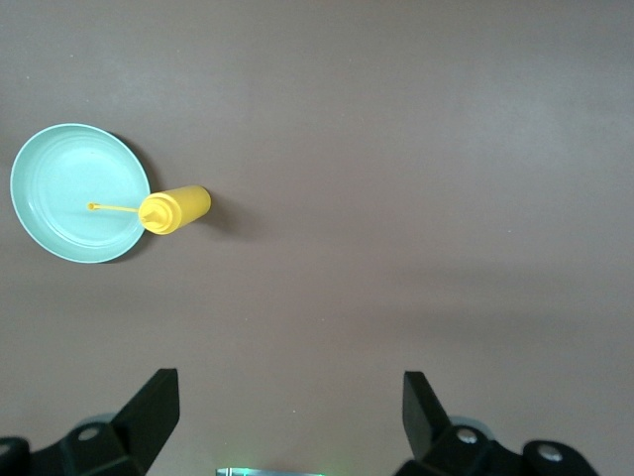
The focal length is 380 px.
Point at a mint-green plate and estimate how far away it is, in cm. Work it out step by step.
Position in the image: (71, 166)
Opposite edges: (68, 259), (89, 126)
Span in pixels = √((89 − 68)² + (259 − 126)²) = 135 px
Physical span ≈ 19.6 cm
Depth = focal length × physical span / span in pixels = 380 × 19.6 / 135 = 55.2 cm
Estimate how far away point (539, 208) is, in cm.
56.9
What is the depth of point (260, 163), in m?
0.554
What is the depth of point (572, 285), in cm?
59.3
